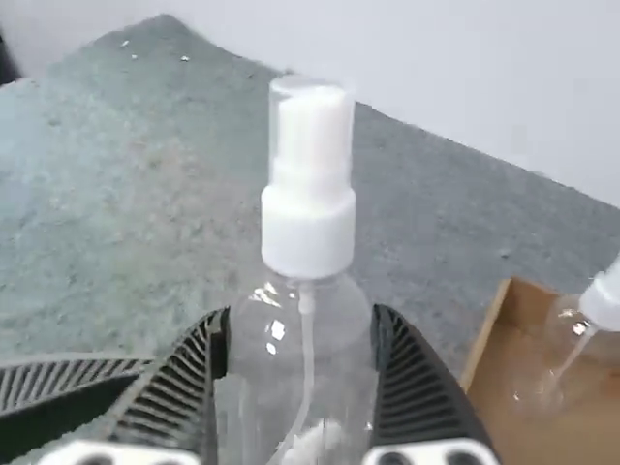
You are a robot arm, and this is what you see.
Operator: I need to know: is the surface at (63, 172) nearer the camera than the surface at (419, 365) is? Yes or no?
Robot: no
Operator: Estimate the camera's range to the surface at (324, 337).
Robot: about 120 millimetres
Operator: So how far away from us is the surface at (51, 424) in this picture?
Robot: about 129 millimetres
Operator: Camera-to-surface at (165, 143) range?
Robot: about 470 millimetres
